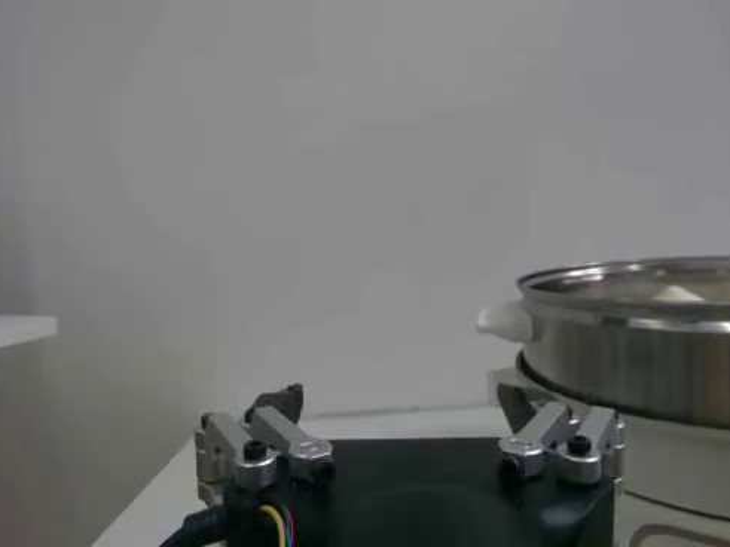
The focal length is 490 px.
(1) the point at x=712, y=357 further than 10 cm from cam
Solution: Yes
(2) Does the camera see the point at x=729, y=509 at a greater distance than the point at x=406, y=196?
Solution: No
(3) camera to the point at x=715, y=251 distance pls
Give it in centimeters.
Solution: 68.0 cm
(4) Which is closer to where the photo was taken from, the point at x=695, y=287 or the point at x=418, y=31?
Solution: The point at x=695, y=287
(5) Checking: how far is the point at x=229, y=256 from my camera right now (centimeters)?
Solution: 71.9 cm
